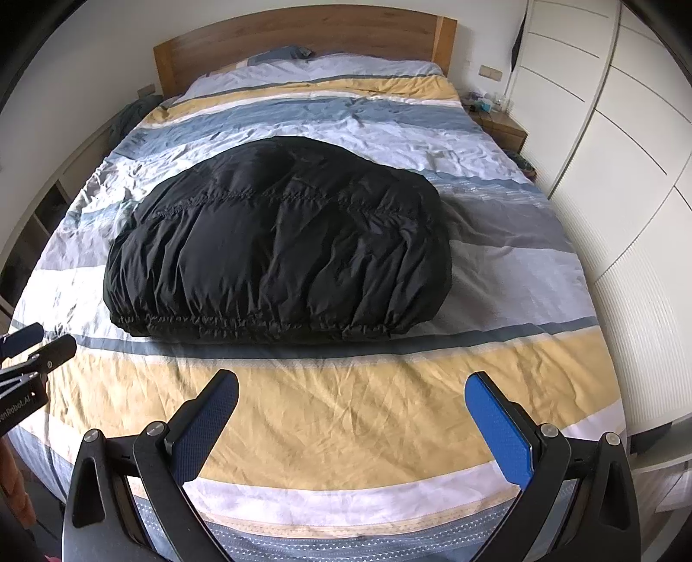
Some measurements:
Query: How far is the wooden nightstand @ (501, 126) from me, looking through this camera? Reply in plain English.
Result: Approximately 113.0 centimeters.
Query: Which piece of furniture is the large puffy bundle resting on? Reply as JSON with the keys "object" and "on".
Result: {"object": "puffy bundle", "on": "bed"}
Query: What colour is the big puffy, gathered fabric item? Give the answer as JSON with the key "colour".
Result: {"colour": "black"}
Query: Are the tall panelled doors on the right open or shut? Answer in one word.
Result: Shut
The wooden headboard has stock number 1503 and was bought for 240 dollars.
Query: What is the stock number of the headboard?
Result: The headboard's stock number is 1503.
